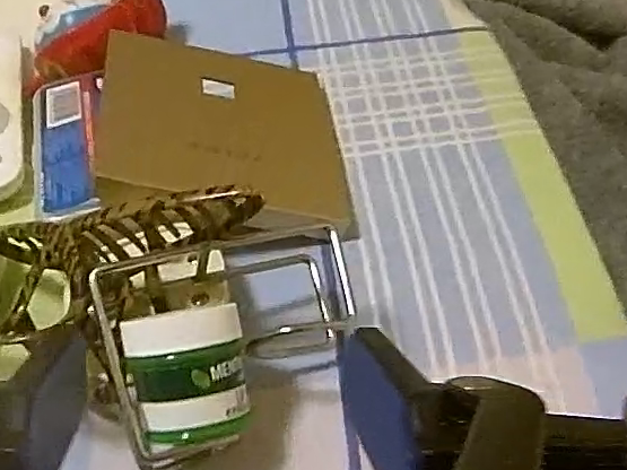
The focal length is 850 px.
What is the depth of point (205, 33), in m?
0.393
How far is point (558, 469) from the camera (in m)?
0.083
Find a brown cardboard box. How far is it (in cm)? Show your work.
Location: (186, 119)
Endpoints: (98, 115), (340, 154)
Size in pixels = √((340 - 98)² + (154 - 115)²) = 245 px
Physical size ≈ 8.8 cm
Depth = focal length × physical size / size in pixels = 850 × 8.8 / 245 = 30.5 cm
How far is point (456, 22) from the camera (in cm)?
37.4
